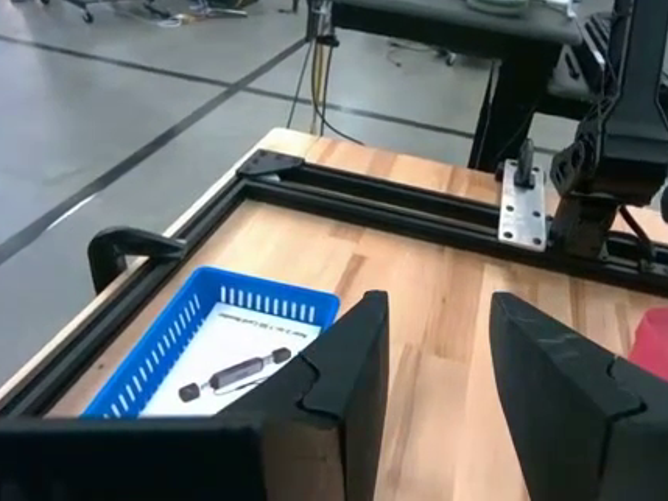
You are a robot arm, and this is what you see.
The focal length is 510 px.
Question: Should the end effector go left or right so it's aligned with the blue bin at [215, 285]?
Answer: Left.

Question: how much further forward from the gripper tips to the blue bin
Answer: Around 25.8 cm.

